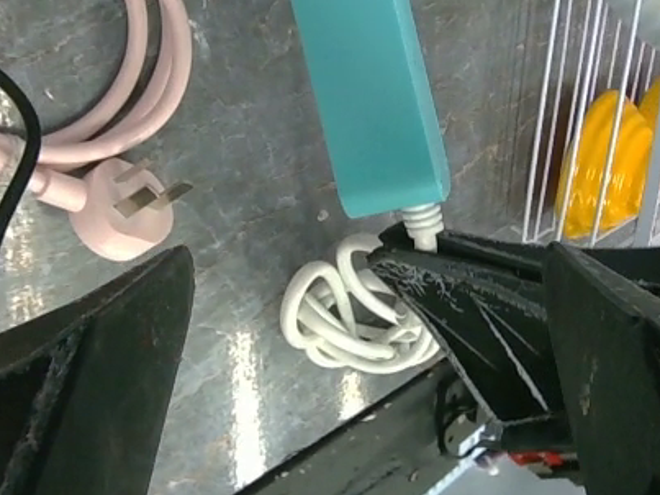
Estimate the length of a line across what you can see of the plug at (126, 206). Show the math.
Real size ≈ 3.9 cm
Opposite edges: (103, 257), (145, 166)
Size in the image = √((145 − 103)² + (257 − 166)²) = 100 px
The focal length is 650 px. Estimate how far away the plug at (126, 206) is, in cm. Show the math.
Depth = focal length × real size ÷ size in the image = 650 × 3.9 ÷ 100 = 25.4 cm
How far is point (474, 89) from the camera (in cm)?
42.0
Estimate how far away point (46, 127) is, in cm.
23.1
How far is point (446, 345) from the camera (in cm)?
23.2
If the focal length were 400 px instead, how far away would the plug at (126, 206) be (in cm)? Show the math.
Depth = focal length × real size ÷ size in the image = 400 × 3.9 ÷ 100 = 15.6 cm
